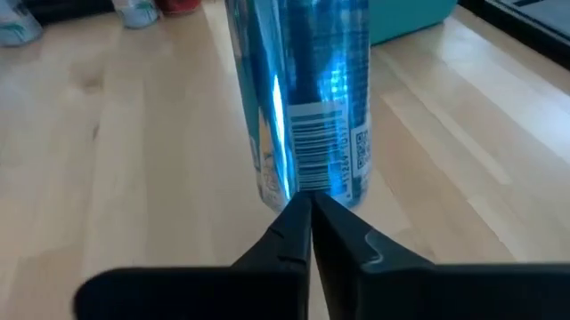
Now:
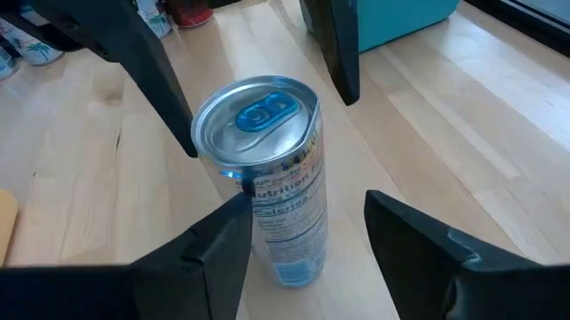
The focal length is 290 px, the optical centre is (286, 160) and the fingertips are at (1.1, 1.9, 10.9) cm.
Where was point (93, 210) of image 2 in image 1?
[64, 204]
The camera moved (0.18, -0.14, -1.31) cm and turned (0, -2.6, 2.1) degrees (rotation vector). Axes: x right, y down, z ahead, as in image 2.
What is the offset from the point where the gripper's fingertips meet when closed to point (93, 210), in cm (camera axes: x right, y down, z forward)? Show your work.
Match in image 1: (64, 204)
Lens distortion: small
Corrected for the turn = (64, 204) rotated by (0, 2.6, -2.1) degrees = (86, 210)
Disparity in x = 86 - 93 = -7 px, too small to triangulate
Depth by eye ~ 26.3 cm
Right of the camera = (x - centre x) * depth / focal length = (93 - 286) * 26.3 / 290 = -17.5 cm
Down from the camera = (y - centre y) * depth / focal length = (210 - 160) * 26.3 / 290 = 4.5 cm
Offset = (right, down, depth) - fingertips = (-17.5, 4.5, 26.3) - (1.1, 1.9, 10.9) = (-18.6, 2.6, 15.4) cm
Between the fingers? no
